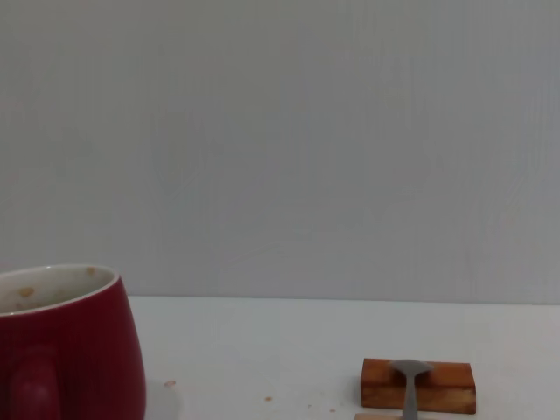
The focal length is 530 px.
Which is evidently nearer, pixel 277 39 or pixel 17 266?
pixel 277 39

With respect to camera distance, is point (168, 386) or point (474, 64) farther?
point (474, 64)

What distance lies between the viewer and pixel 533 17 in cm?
39.6

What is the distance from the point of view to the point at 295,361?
0.357 meters

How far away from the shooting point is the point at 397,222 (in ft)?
1.471

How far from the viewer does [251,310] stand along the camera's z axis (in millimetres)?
456

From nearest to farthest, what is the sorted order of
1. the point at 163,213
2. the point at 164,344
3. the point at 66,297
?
the point at 66,297 < the point at 164,344 < the point at 163,213

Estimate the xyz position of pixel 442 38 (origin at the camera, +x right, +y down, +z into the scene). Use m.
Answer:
(0.120, -0.132, 0.410)

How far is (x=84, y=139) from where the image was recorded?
48.0 cm

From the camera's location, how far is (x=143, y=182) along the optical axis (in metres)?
0.479

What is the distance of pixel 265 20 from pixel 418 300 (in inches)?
10.48

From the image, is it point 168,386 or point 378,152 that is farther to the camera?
point 378,152

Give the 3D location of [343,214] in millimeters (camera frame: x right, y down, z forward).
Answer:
(49, 3, 454)

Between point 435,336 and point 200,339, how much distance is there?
17.3 centimetres

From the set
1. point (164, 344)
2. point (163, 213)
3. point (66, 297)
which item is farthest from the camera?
point (163, 213)

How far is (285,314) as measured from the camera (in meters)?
0.441

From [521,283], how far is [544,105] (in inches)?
5.68

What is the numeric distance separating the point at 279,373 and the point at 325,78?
23.2 cm

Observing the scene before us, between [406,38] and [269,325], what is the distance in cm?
24.8

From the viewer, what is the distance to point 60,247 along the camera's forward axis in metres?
0.512

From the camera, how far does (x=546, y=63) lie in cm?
40.2

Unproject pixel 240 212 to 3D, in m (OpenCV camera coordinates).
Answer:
(-0.041, 0.001, 0.469)
